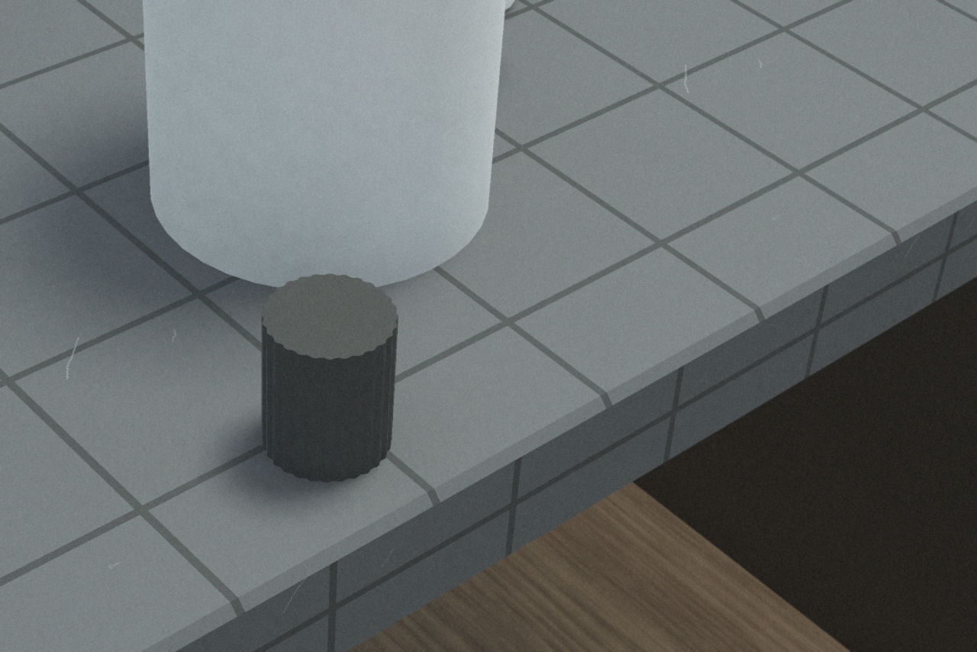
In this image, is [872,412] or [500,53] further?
[872,412]

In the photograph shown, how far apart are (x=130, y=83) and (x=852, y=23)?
7.12 inches

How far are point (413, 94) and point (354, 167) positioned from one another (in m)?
0.019

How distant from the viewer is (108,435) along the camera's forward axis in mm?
391

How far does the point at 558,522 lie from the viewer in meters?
0.420

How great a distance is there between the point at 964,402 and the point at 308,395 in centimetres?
82.6

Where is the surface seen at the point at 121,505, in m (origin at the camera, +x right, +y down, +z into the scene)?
(-0.066, 0.032, 0.376)

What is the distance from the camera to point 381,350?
371mm

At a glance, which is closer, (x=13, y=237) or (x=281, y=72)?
(x=281, y=72)

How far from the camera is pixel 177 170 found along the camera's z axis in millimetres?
425

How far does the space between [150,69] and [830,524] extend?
0.909 meters

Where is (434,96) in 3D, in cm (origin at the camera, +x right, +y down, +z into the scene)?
(-1.0, -4.5, 40.8)

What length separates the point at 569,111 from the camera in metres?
0.487

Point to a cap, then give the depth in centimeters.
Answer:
(327,376), 36.9 centimeters

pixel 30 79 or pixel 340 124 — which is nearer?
pixel 340 124

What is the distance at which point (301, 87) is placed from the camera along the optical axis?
39.7 cm

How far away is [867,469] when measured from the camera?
48.25 inches

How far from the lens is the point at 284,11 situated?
0.387m
